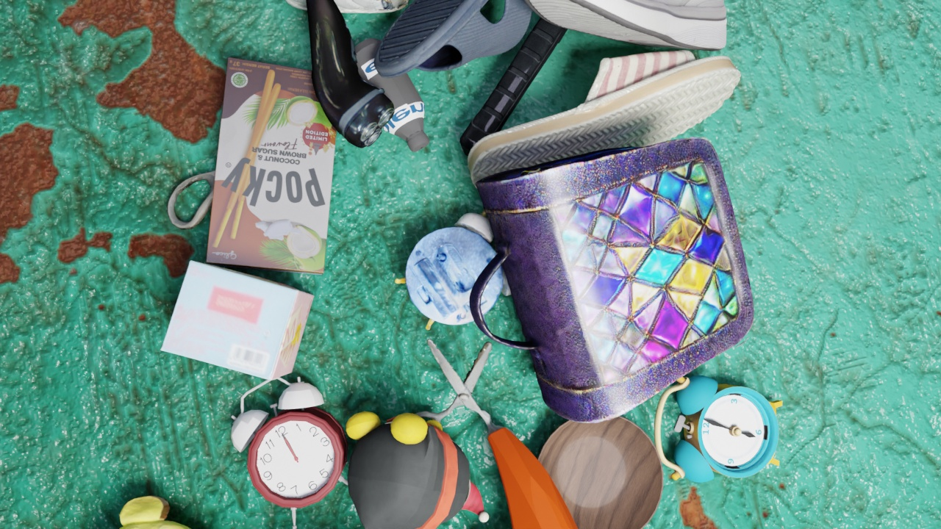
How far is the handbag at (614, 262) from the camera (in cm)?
57.4
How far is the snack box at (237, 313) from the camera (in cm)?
58.6
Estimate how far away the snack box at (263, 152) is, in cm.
62.2
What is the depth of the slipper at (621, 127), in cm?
62.4
